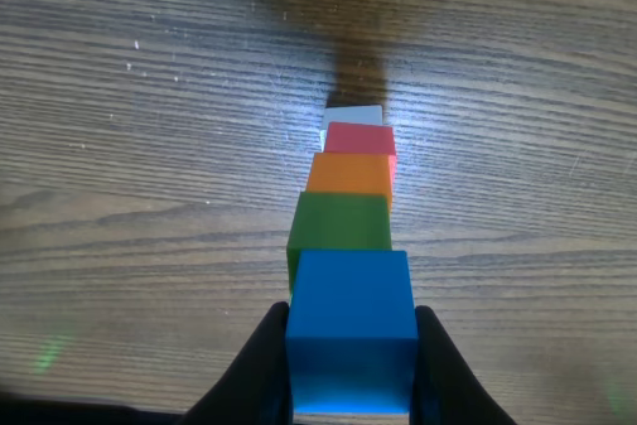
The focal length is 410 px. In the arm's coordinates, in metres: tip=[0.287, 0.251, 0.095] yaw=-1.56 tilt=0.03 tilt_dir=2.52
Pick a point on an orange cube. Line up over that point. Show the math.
Orange cube: at (344, 173)
Where the gripper would land: (351, 328)
Offset right in the picture: about -0.004 m
Offset up in the picture: about 0.020 m
Picture right, in the arm's axes = (cos(yaw), sin(yaw)) = (cos(-1.56), sin(-1.56)) = (0.011, -1.000)
Picture up, in the arm's axes = (-sin(yaw), cos(yaw)) = (1.000, 0.011)
Move = offset right * picture right + offset up * picture up = -0.004 * (0.011, -1.000) + 0.020 * (1.000, 0.011) = (0.020, 0.004) m
Goal = tip + move = (0.287, 0.251) + (0.020, 0.004) = (0.307, 0.255) m
Length of the move = sqrt(0.020^2 + 0.004^2) = 0.02040 m
Lined up to begin with (within 0.02 m)? 0.02040 >= 0.02, so no
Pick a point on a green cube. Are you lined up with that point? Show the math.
Green cube: at (339, 218)
Where the gripper would land: (351, 328)
Offset right in the picture: about -0.004 m
Offset up in the picture: about 0.018 m
Picture right, in the arm's axes = (cos(yaw), sin(yaw)) = (cos(-1.56), sin(-1.56)) = (0.011, -1.000)
Picture up, in the arm's axes = (-sin(yaw), cos(yaw)) = (1.000, 0.011)
Move = offset right * picture right + offset up * picture up = -0.004 * (0.011, -1.000) + 0.018 * (1.000, 0.011) = (0.018, 0.004) m
Goal = tip + move = (0.287, 0.251) + (0.018, 0.004) = (0.305, 0.255) m
Length of the move = sqrt(0.018^2 + 0.004^2) = 0.018 m
Lined up (within 0.02 m)? 0.018 < 0.02, so yes
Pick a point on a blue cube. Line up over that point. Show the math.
Blue cube: at (350, 337)
Where the gripper would land: (351, 328)
Offset right in the picture: about 0.000 m
Offset up in the picture: about 0.017 m, after correcting for the viewing angle (in raw pixels, the point is below the landing spot)
Picture right, in the arm's axes = (cos(yaw), sin(yaw)) = (cos(-1.56), sin(-1.56)) = (0.011, -1.000)
Picture up, in the arm's axes = (-sin(yaw), cos(yaw)) = (1.000, 0.011)
Move = offset right * picture right + offset up * picture up = 0.000 * (0.011, -1.000) + 0.017 * (1.000, 0.011) = (0.017, 0.000) m
Goal = tip + move = (0.287, 0.251) + (0.017, 0.000) = (0.304, 0.251) m
Length of the move = sqrt(0.017^2 + 0.000^2) = 0.017 m
Lined up to begin with (within 0.02 m)? 0.017 < 0.02, so yes
